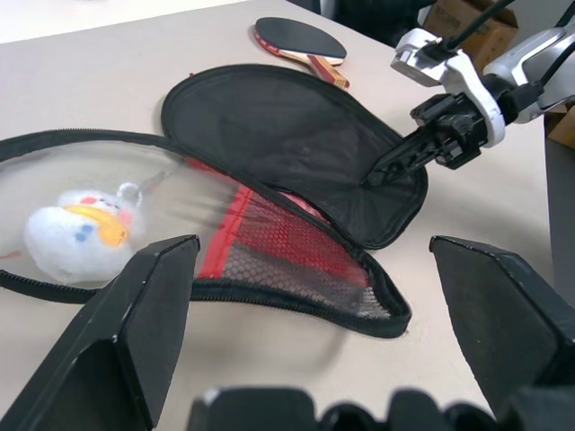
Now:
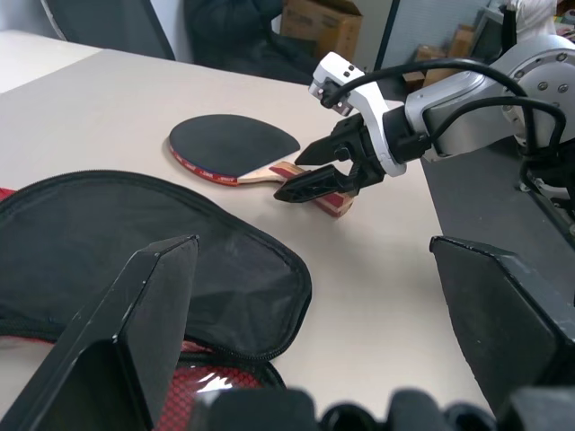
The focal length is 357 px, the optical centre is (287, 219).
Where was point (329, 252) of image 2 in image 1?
[432, 203]
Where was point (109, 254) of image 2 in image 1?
[256, 138]
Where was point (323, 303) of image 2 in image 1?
[417, 236]
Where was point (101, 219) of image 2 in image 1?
[253, 113]
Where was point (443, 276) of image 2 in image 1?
on the gripper
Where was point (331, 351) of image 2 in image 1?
[415, 269]
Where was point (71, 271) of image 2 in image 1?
[228, 139]
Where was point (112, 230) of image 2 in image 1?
[261, 123]
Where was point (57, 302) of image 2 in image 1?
[216, 154]
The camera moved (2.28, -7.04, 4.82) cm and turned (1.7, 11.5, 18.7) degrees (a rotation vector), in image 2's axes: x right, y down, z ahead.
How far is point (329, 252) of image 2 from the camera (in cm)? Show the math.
In image 1: (432, 203)
Lens distortion: small
Corrected for the turn = (432, 203) rotated by (-1.7, -11.5, -18.7) degrees = (345, 182)
Disparity in y = 182 - 252 = -70 px
Pixels from centre = 182 - 219 = -37 px
Depth = (focal length · move down - pixels from centre · move ahead) / disparity = (357 · (-7.04) - (-37) · 4.82) / (-70) = (-2513.28 - (-178.34)) / (-70) = -2334.94 / (-70) = 33.4 cm
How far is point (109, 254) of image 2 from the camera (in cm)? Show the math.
In image 1: (256, 138)
Lens distortion: small
Corrected for the turn = (256, 138) rotated by (-1.7, -11.5, -18.7) degrees = (159, 172)
Disparity in y = 172 - 254 = -82 px
Pixels from centre = 172 - 219 = -47 px
Depth = (focal length · move down - pixels from centre · move ahead) / disparity = (357 · (-7.04) - (-47) · 4.82) / (-82) = (-2513.28 - (-226.54)) / (-82) = -2286.74 / (-82) = 27.9 cm
